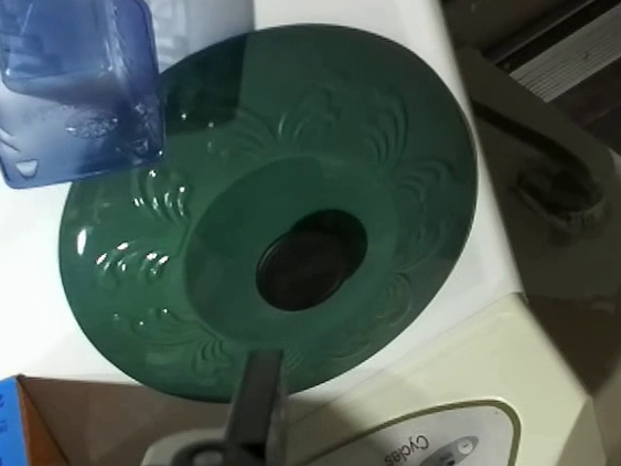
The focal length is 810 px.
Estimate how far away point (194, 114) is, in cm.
39.3
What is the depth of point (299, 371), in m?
0.52
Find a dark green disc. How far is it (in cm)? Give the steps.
Location: (272, 242)
Edge pixels: (138, 380), (408, 50)
Apparent span = √((408 - 138)² + (380 - 50)²) = 426 px
Real span ≈ 24.3 cm
Distance from the camera = focal length × real span / apparent span = 810 × 24.3 / 426 = 46.2 cm
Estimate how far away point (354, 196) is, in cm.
45.9
